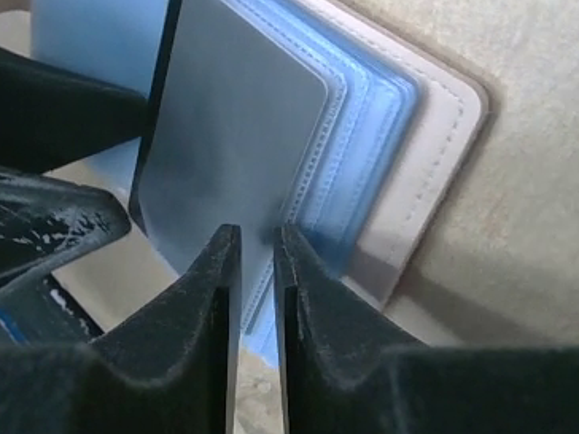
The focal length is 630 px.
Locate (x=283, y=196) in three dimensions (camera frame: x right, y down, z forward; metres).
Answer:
(-0.001, -0.005, 0.150)

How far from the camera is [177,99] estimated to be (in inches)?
6.73

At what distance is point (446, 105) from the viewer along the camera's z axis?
12.0 centimetres

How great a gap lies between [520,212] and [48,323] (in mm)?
261

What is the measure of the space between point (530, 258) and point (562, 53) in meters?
0.04

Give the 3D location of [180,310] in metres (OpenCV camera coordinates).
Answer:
(-0.016, 0.014, 0.092)

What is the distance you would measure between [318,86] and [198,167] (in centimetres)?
5.2

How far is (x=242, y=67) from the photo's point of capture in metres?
0.15

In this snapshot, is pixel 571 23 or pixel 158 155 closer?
pixel 571 23

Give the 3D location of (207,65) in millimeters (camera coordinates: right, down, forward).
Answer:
(-21, -39, 158)

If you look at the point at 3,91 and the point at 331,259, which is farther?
the point at 3,91

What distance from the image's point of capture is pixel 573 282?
0.12 m

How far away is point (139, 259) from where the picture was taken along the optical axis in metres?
0.23

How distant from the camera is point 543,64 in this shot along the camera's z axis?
0.11 meters

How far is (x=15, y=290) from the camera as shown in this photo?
0.16 metres

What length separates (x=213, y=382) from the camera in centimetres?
7.9

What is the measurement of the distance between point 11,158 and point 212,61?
3.24 inches

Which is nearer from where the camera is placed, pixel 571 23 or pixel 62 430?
pixel 62 430

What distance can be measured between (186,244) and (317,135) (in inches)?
2.59

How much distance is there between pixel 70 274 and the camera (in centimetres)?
28.5

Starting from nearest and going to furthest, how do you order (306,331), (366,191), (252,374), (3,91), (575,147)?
(306,331) < (575,147) < (366,191) < (3,91) < (252,374)

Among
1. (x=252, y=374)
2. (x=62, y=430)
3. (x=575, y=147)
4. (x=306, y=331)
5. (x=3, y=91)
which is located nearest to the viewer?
(x=62, y=430)

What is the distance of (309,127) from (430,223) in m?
0.03
